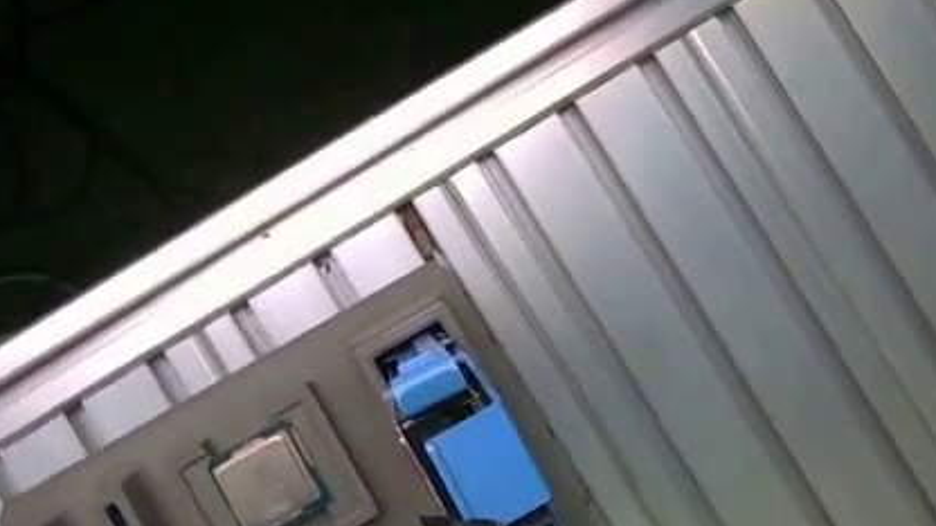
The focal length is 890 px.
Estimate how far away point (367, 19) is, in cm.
121.0
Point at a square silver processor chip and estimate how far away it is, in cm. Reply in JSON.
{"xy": [266, 479], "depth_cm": 34.2}
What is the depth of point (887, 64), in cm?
37.6
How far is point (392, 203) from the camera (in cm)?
36.9
